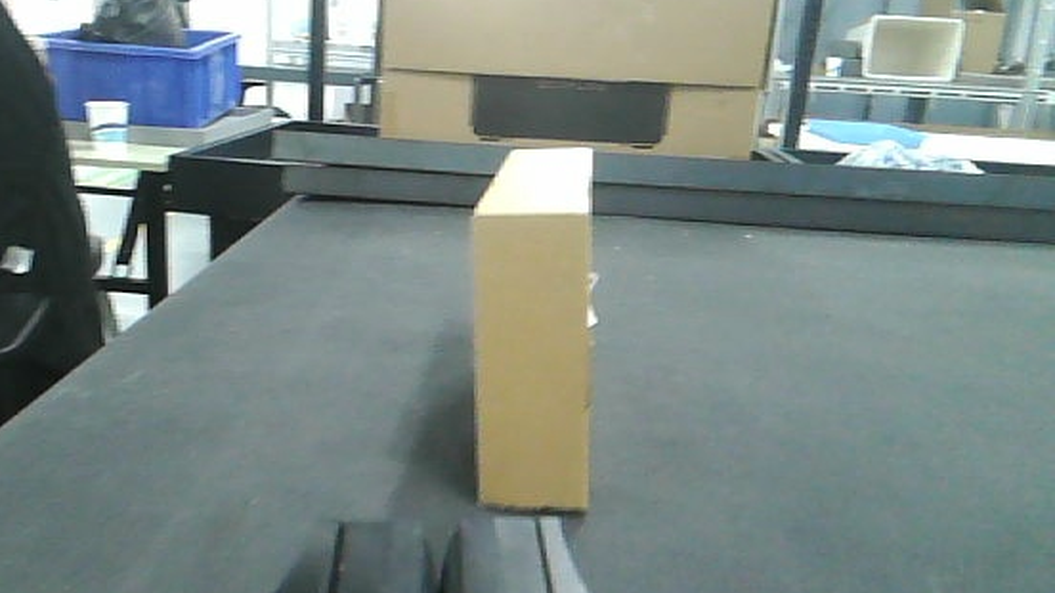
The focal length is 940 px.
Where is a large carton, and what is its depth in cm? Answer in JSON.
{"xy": [509, 52], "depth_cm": 115.9}
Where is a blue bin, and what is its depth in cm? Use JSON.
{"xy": [172, 87], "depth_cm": 182.0}
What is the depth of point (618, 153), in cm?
116.2
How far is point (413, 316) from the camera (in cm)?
77.6
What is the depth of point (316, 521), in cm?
46.2
